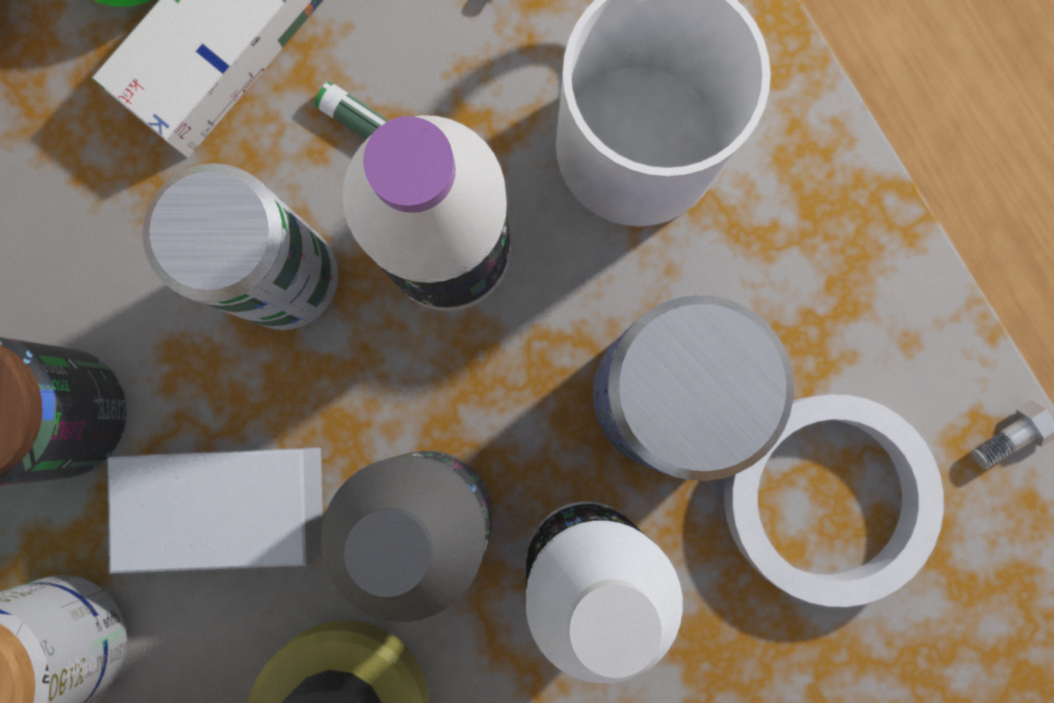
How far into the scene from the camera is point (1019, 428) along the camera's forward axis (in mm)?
534

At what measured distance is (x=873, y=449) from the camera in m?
0.547

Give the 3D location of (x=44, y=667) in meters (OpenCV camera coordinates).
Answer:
(-0.194, 0.127, 0.448)

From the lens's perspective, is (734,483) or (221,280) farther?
(734,483)

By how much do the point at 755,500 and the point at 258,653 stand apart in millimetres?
251

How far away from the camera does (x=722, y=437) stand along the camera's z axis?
1.437 ft

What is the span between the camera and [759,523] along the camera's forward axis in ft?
1.709

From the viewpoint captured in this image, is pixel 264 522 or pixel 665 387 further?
pixel 264 522

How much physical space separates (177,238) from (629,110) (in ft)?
0.788

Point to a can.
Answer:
[238,248]

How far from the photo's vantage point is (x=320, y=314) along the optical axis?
545mm

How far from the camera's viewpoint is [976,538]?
1.786 feet

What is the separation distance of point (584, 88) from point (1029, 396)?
26.7 cm

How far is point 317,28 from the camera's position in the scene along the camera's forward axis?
561 mm

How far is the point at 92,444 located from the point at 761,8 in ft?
1.269

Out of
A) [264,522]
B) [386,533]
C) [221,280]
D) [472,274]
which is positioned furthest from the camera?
[264,522]

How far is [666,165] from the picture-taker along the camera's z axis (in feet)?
1.812

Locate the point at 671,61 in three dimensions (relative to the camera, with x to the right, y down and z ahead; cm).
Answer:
(7.0, -14.0, 53.8)
